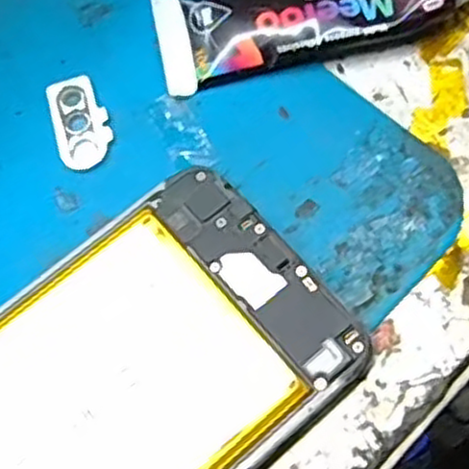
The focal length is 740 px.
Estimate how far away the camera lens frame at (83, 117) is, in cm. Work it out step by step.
Edge pixels: (66, 79), (93, 169)
Real size ≈ 2.7 cm
Size in the image = √((93 - 66)² + (169 - 79)²) = 94 px
Distance = focal length × real size / size in the image = 740 × 2.7 / 94 = 21.3 cm
